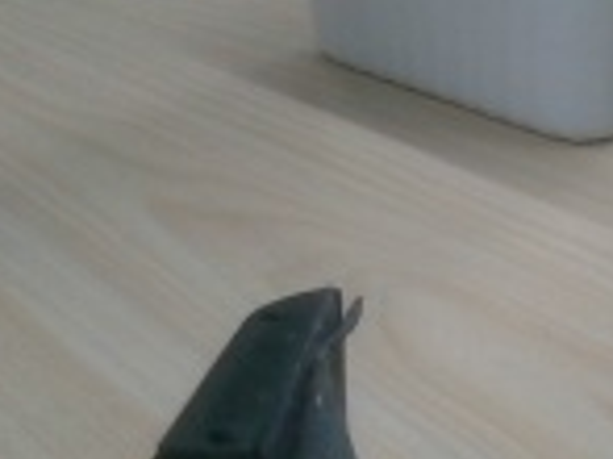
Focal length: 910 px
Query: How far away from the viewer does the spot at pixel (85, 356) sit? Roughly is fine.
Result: approx. 0.23 metres
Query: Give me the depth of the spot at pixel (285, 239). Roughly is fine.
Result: approx. 0.27 metres
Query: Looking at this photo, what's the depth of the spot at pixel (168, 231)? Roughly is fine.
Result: approx. 0.28 metres
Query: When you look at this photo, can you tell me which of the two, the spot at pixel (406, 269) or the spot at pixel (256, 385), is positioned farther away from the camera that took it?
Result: the spot at pixel (406, 269)
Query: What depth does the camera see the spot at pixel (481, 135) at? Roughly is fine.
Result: approx. 0.31 metres
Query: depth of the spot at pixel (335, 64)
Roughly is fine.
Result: approx. 0.37 metres
